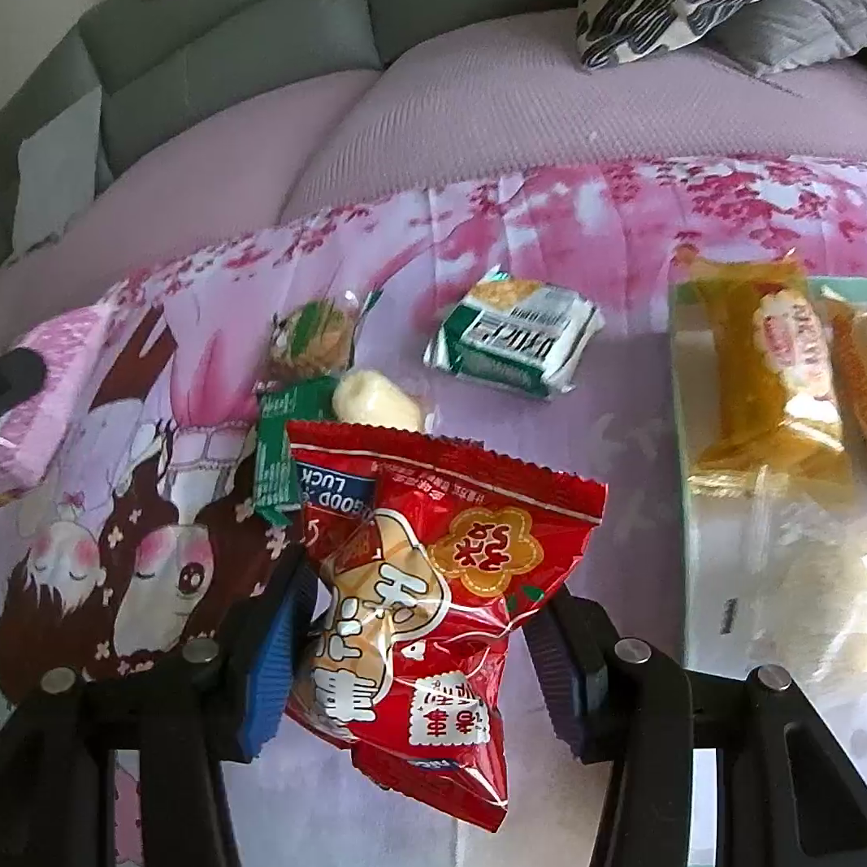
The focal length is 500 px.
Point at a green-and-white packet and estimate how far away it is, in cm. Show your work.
Position in the image: (514, 338)
Edge pixels: (447, 313), (583, 352)
Size in pixels = √((583 - 447)² + (352 - 313)²) = 141 px
Real size ≈ 6.6 cm
Depth = focal length · real size / size in pixels = 500 · 6.6 / 141 = 23.4 cm
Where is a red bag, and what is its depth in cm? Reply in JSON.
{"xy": [442, 583], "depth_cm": 9.2}
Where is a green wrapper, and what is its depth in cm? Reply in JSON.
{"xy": [275, 453], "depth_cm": 23.2}
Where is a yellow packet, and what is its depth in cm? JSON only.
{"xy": [763, 387], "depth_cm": 13.7}
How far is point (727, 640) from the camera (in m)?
0.119
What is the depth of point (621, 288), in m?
0.238
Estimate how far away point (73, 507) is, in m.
0.298
